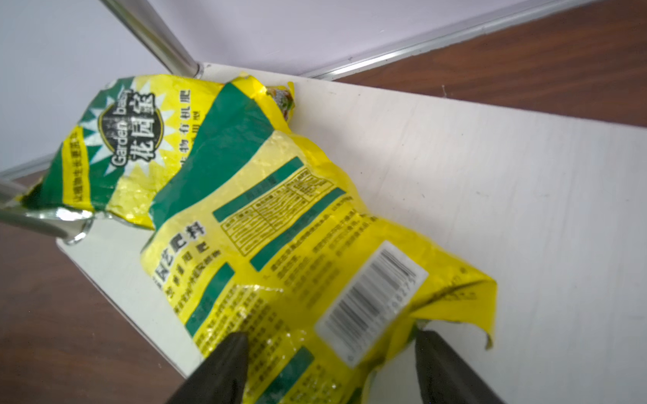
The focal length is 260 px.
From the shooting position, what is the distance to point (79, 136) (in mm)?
149

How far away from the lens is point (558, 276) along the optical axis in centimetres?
11.0

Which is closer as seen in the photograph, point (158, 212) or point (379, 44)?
point (158, 212)

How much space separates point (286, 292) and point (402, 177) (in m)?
0.09

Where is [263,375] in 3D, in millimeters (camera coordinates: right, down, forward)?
(-19, 53, 84)

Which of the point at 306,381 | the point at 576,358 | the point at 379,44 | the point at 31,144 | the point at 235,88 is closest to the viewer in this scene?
the point at 306,381

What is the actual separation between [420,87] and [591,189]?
0.18 meters

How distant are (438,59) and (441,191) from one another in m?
0.19

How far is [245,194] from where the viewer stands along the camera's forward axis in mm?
107

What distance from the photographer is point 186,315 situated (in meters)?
0.10

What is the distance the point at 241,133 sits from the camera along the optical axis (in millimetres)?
121

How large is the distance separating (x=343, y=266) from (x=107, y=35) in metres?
0.32

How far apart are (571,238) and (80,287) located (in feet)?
1.34

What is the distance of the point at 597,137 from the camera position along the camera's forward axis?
4.77 inches

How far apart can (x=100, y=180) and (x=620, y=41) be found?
404 millimetres

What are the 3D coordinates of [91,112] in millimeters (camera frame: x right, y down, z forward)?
(-139, -50, 150)

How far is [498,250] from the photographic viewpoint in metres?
0.12

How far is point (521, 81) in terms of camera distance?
23.2 centimetres

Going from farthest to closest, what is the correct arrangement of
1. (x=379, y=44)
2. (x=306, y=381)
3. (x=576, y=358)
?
(x=379, y=44)
(x=576, y=358)
(x=306, y=381)

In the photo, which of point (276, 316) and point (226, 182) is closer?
point (276, 316)

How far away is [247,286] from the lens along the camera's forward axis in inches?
3.48

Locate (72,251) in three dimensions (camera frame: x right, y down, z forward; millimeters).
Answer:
(-203, 37, 202)
